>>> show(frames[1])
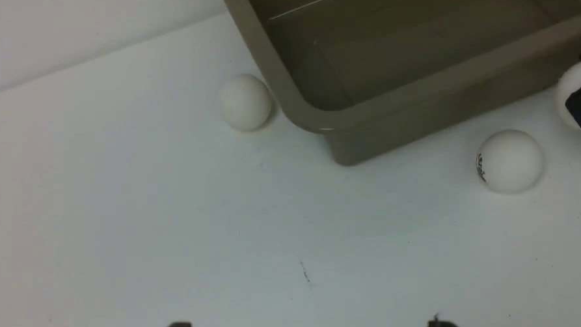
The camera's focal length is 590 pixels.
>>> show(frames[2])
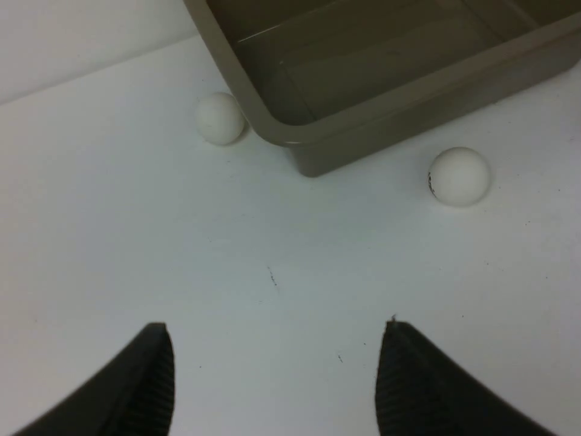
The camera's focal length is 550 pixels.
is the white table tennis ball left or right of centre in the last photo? Right.
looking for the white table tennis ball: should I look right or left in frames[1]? Right.
